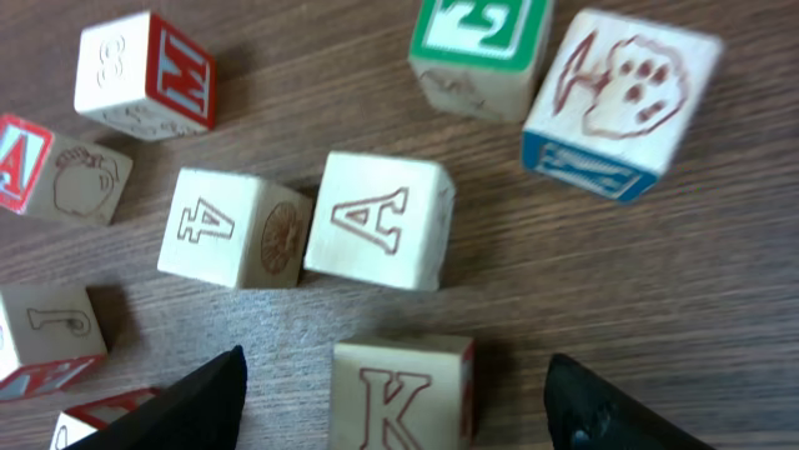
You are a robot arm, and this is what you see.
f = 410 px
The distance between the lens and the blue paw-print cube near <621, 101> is 0.086 m.
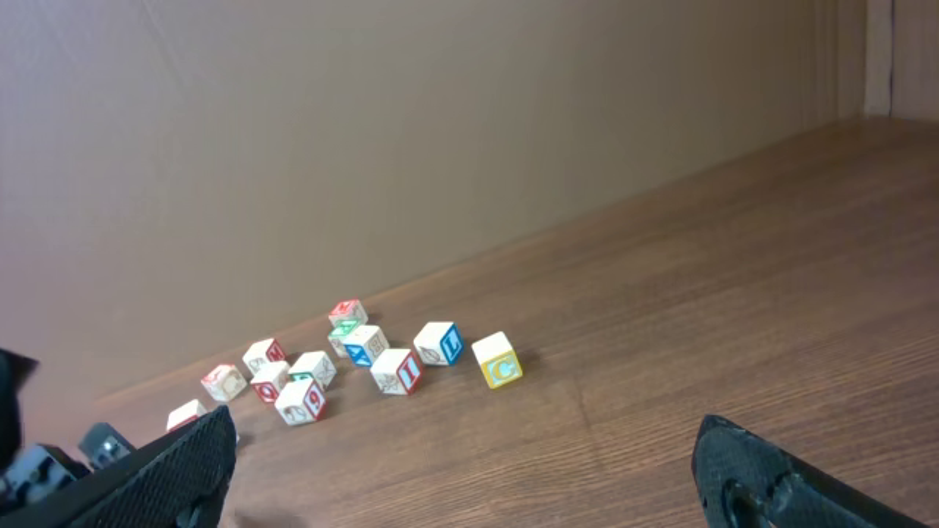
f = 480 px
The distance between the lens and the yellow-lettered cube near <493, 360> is 0.381 m.
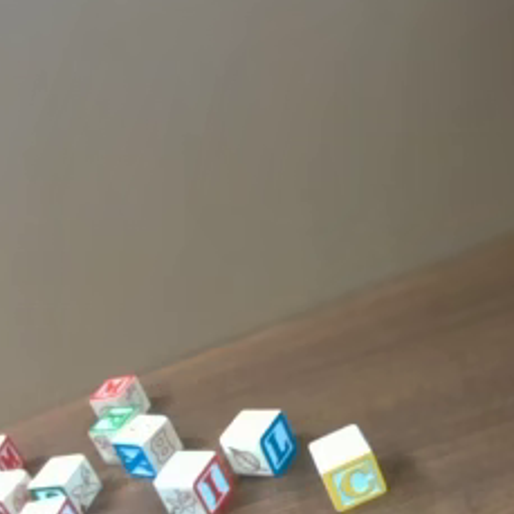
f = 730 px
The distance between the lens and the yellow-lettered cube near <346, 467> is 0.382 m.
